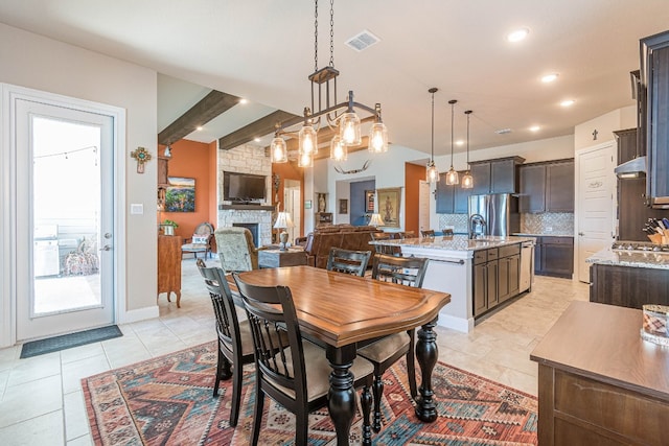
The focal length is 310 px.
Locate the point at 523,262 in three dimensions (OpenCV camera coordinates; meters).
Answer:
(2.77, 0.58, 4.58)

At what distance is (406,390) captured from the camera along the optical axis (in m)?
2.14

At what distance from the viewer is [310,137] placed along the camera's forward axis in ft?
7.07

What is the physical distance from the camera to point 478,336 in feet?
10.2

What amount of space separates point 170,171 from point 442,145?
270 inches

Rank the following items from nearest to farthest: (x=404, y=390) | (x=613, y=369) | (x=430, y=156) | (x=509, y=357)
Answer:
1. (x=613, y=369)
2. (x=404, y=390)
3. (x=509, y=357)
4. (x=430, y=156)

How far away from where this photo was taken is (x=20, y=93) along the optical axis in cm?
282

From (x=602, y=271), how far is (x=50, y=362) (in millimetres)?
4453

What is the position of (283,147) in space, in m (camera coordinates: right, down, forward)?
(-0.40, -0.59, 2.44)

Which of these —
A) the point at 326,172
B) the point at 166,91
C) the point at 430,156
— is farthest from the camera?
the point at 326,172

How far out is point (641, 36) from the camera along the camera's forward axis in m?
2.83

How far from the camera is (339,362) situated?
126 centimetres

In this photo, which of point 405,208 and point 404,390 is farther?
point 405,208

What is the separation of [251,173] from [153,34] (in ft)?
20.7

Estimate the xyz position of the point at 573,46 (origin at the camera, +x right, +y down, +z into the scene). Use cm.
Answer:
(232, -172, 304)

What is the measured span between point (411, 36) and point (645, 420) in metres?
3.04

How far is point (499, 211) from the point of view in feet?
21.5

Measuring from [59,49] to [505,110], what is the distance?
5629mm

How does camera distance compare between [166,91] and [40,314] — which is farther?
[166,91]

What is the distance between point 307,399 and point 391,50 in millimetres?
3143

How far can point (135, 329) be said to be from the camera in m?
3.24

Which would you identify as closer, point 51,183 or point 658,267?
point 658,267

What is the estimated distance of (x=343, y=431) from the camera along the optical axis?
127cm
